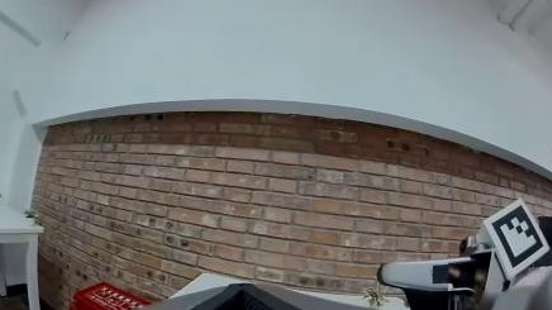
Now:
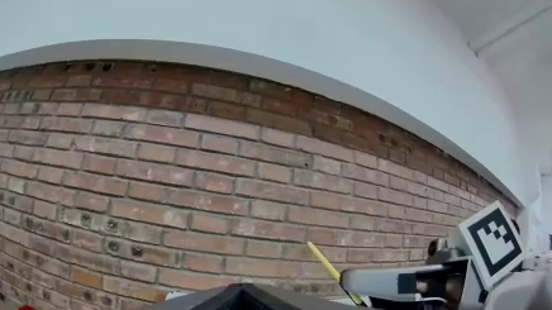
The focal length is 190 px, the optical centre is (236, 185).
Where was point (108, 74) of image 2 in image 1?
[162, 122]
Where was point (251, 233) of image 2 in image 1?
[264, 232]
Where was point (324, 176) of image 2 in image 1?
[327, 185]
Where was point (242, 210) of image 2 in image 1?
[257, 215]
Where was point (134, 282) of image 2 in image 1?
[182, 265]
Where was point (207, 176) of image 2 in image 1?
[231, 190]
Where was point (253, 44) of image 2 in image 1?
[253, 91]
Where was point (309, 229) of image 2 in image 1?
[313, 230]
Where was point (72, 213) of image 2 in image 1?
[143, 217]
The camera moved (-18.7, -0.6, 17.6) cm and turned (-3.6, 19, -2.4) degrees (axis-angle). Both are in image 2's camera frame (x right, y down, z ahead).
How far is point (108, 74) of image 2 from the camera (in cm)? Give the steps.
In image 1: (162, 122)
Lens distortion: too large to triangulate
Depth ≈ 53.9 cm
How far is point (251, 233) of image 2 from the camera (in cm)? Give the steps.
In image 1: (264, 232)
Lens distortion: small
Without the rotation = (264, 232) rotated by (3.6, -19, 2.4) degrees = (199, 220)
Disparity in x = 199 - 251 = -52 px
Pixels from centre = 199 - 236 = -37 px
Depth = (focal length · move right - pixels from centre · move ahead) / disparity = (190 · (-18.7) - (-37) · 17.6) / (-52) = (-3553 - (-651.2)) / (-52) = -2901.8 / (-52) = 55.8 cm
